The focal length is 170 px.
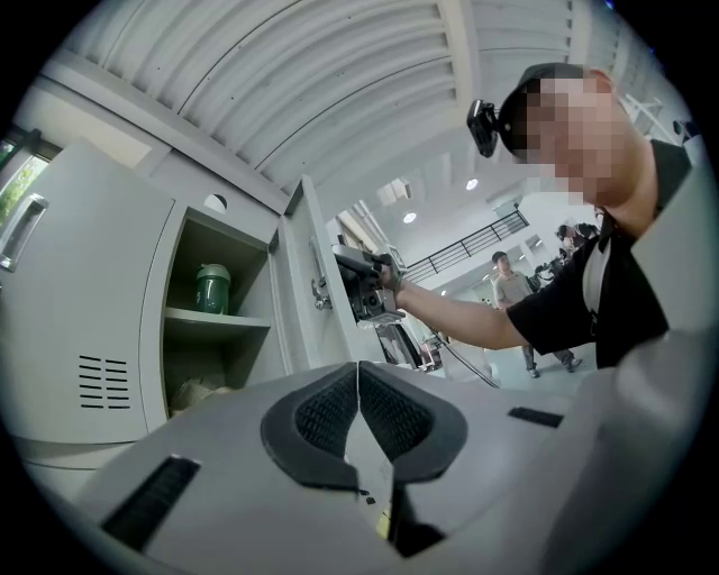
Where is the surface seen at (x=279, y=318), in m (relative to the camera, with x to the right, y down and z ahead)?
(-0.194, 0.084, 0.387)

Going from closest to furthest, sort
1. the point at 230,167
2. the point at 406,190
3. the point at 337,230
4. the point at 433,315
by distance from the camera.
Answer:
the point at 433,315 < the point at 230,167 < the point at 337,230 < the point at 406,190

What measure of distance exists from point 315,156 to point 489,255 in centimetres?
690.2

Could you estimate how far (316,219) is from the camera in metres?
0.252

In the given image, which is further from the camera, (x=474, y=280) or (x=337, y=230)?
(x=474, y=280)

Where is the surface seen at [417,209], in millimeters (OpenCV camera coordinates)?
(2044, -2614, 5486)

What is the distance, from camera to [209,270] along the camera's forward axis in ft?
1.109

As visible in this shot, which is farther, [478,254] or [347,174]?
[478,254]

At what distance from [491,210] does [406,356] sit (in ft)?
22.476

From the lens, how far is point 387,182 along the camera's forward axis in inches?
52.88

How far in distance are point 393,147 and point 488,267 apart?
657.1 cm

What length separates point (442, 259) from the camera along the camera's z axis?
245.85 inches

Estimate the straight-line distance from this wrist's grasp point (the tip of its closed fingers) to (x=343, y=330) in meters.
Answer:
0.075

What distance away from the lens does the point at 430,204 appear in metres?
5.444

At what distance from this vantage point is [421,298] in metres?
0.322

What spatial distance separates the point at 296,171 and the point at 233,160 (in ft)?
1.697

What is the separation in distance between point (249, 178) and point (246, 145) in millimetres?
252

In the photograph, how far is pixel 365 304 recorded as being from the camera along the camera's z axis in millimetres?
296

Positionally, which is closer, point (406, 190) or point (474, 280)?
point (406, 190)

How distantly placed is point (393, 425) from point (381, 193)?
5051 millimetres

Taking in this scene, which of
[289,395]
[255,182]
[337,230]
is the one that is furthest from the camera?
[337,230]

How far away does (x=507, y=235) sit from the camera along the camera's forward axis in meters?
5.330

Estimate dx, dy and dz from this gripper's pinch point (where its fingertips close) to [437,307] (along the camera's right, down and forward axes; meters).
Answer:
(0.146, -0.008, 0.203)

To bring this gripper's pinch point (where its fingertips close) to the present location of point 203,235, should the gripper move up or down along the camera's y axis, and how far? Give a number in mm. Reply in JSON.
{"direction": "up", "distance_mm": 178}

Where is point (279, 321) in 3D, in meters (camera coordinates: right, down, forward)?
(-0.194, 0.092, 0.385)

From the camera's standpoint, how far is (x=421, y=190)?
15.221 feet

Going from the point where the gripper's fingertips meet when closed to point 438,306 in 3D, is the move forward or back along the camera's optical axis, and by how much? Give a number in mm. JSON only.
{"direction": "forward", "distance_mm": 204}
